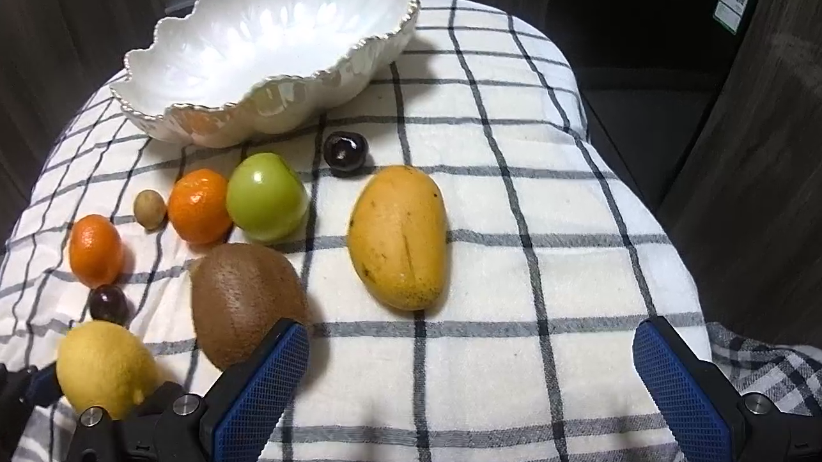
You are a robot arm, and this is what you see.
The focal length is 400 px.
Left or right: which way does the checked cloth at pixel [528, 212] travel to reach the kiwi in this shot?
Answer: Left.
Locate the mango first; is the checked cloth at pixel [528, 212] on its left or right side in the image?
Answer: Right.
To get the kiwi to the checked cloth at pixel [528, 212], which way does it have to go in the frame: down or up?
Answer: Up.
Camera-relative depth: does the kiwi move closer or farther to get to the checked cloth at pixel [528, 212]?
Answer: Farther.
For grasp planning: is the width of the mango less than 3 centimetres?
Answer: No.
